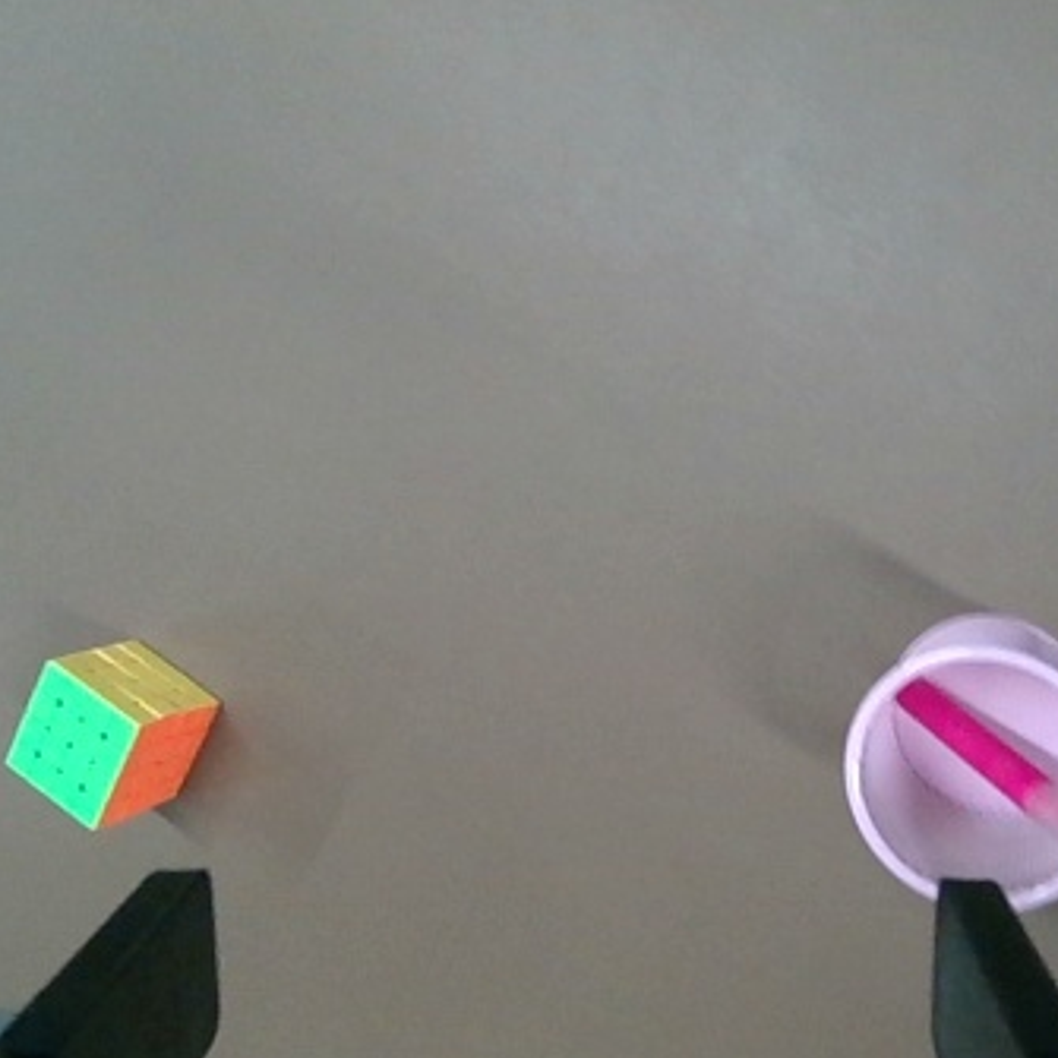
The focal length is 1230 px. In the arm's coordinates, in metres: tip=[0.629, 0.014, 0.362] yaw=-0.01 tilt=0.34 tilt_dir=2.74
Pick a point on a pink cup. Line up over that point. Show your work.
Pink cup: pixel (885, 803)
Where the gripper would land: (870, 695)
Error right in the image: about -0.001 m
Error up in the image: about -0.044 m
Image right, in the arm's axes = (cos(yaw), sin(yaw)) = (cos(-0.01), sin(-0.01)) = (1.000, -0.010)
Image up, in the arm's axes = (-sin(yaw), cos(yaw)) = (0.010, 1.000)
Move = error right * image right + error up * image up = -0.001 * (1.000, -0.010) + (-0.044) * (0.010, 1.000) = (-0.001, -0.044) m
New position = tip + move = (0.629, 0.014) + (-0.001, -0.044) = (0.628, -0.030) m
Distance to move = sqrt((-0.001)^2 + (-0.044)^2) = 0.044 m
Lined up before the move (within 0.02 m)? 0.044 >= 0.02, so no
